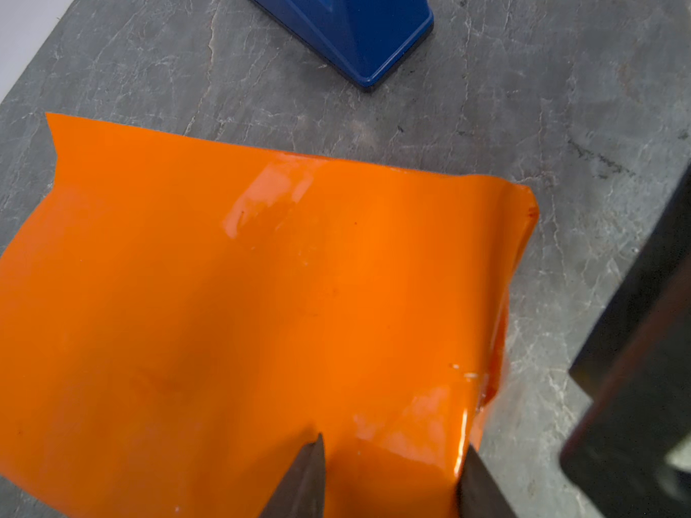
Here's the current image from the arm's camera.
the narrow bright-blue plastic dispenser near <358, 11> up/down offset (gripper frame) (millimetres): 118 up
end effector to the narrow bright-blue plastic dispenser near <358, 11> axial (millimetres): 152
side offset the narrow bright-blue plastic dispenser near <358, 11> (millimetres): 8 to the left
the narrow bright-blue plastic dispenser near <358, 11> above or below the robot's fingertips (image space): above
